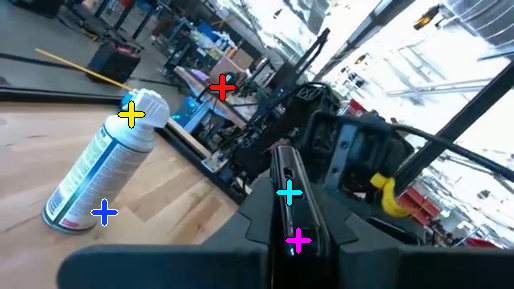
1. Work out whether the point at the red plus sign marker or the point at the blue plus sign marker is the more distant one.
The point at the red plus sign marker
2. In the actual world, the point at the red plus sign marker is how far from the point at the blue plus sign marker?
About 191.2 centimetres
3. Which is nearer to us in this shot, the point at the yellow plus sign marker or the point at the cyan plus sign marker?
The point at the cyan plus sign marker
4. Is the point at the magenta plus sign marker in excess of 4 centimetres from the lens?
Yes
